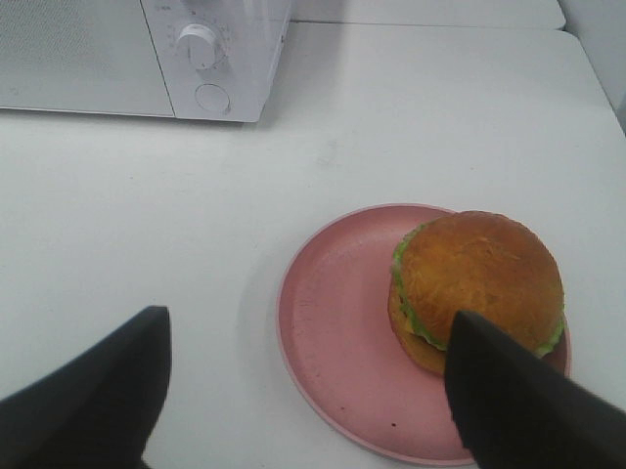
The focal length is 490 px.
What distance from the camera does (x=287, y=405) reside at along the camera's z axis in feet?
1.111

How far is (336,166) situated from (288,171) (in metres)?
0.050

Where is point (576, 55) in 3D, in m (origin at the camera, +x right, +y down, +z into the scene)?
(0.325, -0.200, 0.611)

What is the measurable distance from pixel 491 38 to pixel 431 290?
472mm

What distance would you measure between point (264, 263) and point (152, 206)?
13.0cm

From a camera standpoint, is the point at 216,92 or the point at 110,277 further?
the point at 216,92

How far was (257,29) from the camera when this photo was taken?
1.544 ft

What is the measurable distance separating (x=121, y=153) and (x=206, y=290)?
0.204 meters

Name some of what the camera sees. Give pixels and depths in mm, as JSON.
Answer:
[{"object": "burger", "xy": [477, 274], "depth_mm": 280}, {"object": "pink plate", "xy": [337, 333], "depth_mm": 367}]

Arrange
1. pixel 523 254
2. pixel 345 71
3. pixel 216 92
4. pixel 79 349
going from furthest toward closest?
1. pixel 345 71
2. pixel 216 92
3. pixel 79 349
4. pixel 523 254

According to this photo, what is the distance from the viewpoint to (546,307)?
0.271 metres

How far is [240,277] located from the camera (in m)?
0.408

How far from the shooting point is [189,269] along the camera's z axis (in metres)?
0.415

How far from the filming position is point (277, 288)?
40.1 centimetres

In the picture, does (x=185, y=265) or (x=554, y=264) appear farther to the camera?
(x=185, y=265)

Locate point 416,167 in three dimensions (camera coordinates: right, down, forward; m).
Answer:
(0.103, -0.050, 0.488)

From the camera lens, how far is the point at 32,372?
361 mm

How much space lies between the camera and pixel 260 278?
0.407 meters
